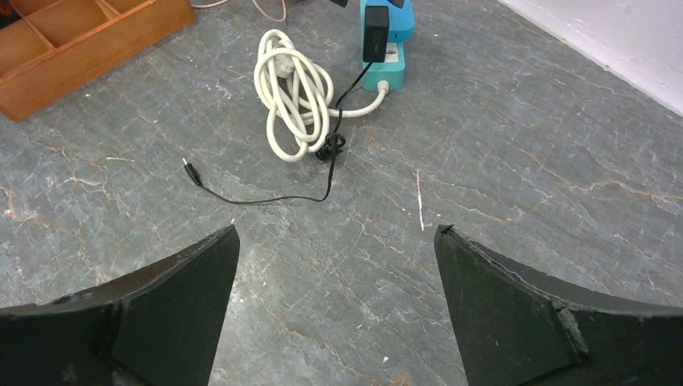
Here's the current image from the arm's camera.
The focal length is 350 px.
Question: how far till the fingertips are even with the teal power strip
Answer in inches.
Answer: 10.9 inches.

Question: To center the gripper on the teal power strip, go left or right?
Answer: Right.

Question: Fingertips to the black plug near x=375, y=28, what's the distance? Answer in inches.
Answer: About 11.3 inches from the black plug near x=375, y=28.

